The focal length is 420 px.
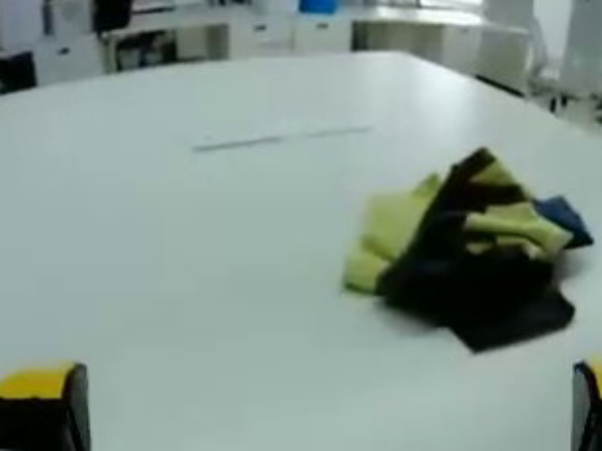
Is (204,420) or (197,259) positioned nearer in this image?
(204,420)

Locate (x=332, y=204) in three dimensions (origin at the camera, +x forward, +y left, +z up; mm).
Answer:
(449, -34, 22)

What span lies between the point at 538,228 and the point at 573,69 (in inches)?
140.77

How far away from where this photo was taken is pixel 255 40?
2.287 m

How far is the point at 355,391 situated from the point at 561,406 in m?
0.144

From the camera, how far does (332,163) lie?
531 mm

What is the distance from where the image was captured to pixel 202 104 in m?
0.733

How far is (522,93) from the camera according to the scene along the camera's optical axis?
3.057 metres

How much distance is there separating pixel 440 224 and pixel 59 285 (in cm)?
33.4

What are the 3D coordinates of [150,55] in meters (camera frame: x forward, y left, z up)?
(4.038, 1.665, 1.803)

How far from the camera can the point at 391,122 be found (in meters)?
0.663

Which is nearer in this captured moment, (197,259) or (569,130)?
(197,259)

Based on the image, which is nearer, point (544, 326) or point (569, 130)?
point (544, 326)

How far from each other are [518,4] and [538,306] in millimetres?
4160

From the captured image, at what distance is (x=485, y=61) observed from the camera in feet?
9.567

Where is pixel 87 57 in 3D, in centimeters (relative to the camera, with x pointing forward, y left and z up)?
(205.4, 126.4, 94.6)

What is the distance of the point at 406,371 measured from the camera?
269mm

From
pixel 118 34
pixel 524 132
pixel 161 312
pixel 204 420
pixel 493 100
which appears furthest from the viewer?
pixel 118 34

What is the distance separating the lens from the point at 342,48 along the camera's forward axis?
97.38 inches

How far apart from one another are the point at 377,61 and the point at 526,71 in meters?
2.649

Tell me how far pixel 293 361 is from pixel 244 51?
233.8cm

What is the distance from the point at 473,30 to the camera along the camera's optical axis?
9.038 ft

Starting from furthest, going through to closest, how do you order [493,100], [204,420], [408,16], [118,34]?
[408,16], [118,34], [493,100], [204,420]
